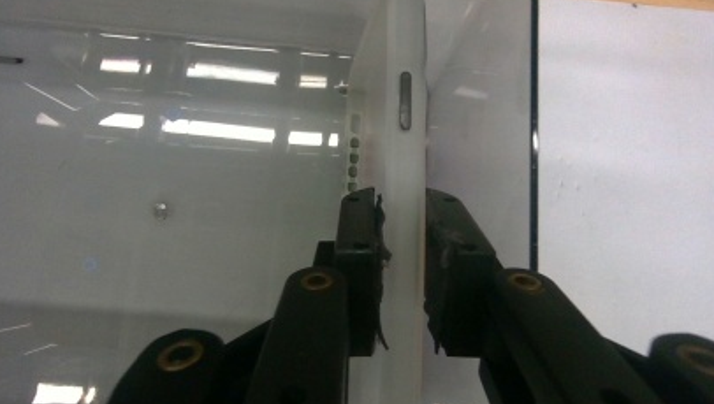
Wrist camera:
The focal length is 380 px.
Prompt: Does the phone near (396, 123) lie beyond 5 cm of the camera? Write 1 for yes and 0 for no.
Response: 1

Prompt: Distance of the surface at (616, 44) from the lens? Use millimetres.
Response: Approx. 189 mm

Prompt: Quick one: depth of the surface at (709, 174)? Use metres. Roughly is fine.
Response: Approx. 0.18 m

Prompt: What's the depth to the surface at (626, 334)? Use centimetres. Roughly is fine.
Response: Approx. 17 cm

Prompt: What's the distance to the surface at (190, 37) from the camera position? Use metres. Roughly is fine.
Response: Approx. 0.18 m

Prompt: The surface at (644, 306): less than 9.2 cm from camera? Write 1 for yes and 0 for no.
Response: 0

